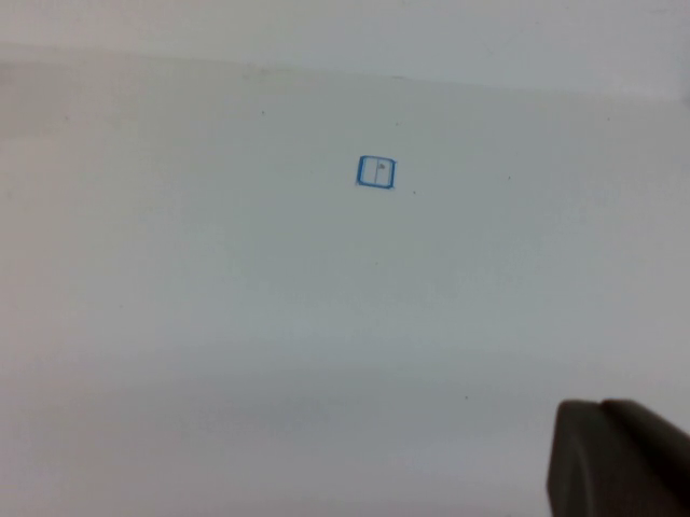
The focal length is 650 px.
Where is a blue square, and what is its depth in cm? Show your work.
Location: (377, 171)
Edges: (358, 169), (393, 174)
Size in the image = √((393 - 358)² + (174 - 169)²) = 35 px
Real size ≈ 2.1 cm
Depth = focal length × real size / size in the image = 650 × 2.1 / 35 = 39.0 cm
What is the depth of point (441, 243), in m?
0.346
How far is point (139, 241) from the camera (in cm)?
31.8
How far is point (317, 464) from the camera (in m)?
0.244
